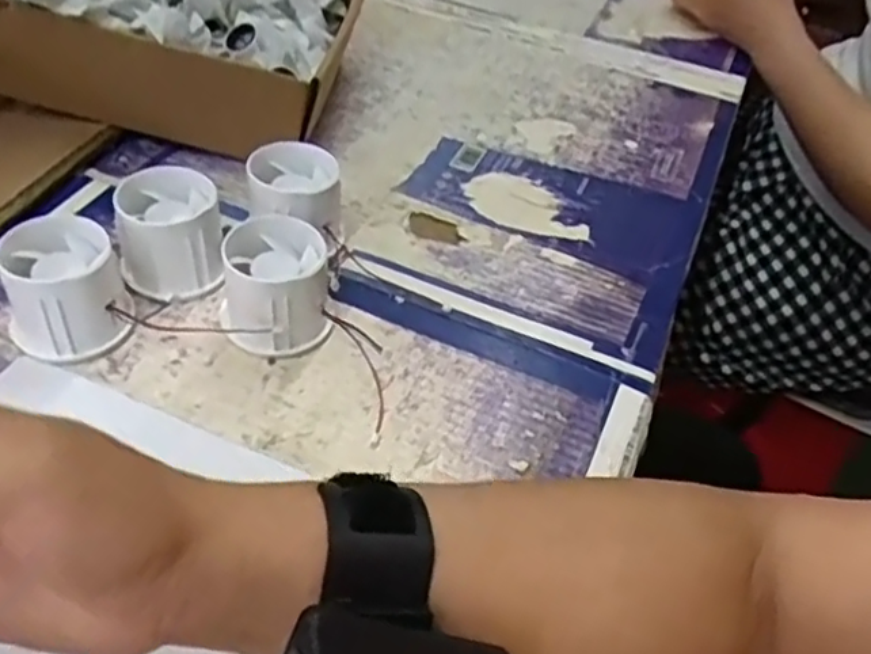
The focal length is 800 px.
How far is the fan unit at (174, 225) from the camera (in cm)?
42.9
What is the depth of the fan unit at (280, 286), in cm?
41.1
